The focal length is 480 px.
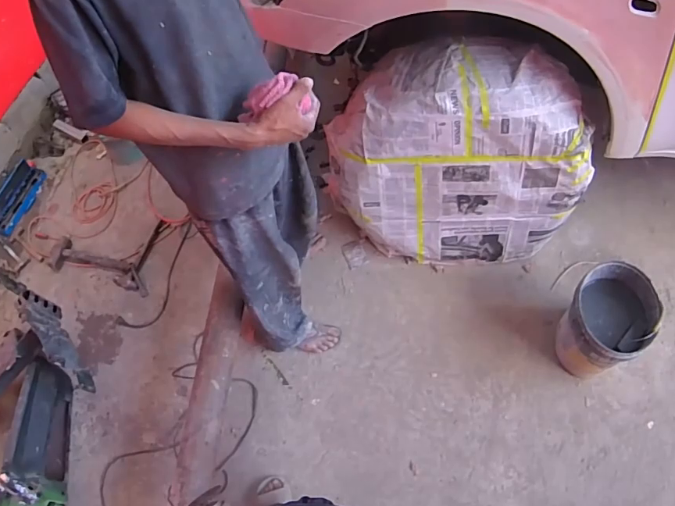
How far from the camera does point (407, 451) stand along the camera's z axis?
1435 millimetres

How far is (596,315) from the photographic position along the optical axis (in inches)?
55.64

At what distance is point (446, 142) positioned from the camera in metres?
1.218

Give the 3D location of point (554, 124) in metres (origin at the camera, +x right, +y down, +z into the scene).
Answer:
(0.581, -0.316, 1.131)

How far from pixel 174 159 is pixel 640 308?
144.6 centimetres

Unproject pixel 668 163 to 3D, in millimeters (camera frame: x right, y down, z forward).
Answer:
(1546, -347, 1776)

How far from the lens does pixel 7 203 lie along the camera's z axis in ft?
7.007

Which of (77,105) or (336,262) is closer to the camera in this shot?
(77,105)

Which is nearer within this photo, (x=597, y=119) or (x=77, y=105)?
(x=77, y=105)

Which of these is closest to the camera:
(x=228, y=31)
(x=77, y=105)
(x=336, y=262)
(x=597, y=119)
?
(x=77, y=105)

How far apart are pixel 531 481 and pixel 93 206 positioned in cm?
221.5

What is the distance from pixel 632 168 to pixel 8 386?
271.9cm

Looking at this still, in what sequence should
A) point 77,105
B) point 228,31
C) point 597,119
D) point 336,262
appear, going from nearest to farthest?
point 77,105
point 228,31
point 597,119
point 336,262

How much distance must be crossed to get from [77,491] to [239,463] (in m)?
0.619

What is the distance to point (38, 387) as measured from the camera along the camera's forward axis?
1457mm

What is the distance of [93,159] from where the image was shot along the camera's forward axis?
2.258 m

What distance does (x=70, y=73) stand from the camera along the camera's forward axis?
573 mm

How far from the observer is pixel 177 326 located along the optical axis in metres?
1.769

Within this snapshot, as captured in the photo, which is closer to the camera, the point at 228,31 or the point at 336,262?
the point at 228,31

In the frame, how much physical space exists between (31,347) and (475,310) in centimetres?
158.8

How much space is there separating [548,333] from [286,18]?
1303 millimetres

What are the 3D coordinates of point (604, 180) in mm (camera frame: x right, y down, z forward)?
(1149, -271, 1786)

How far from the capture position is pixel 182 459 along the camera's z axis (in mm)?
1238
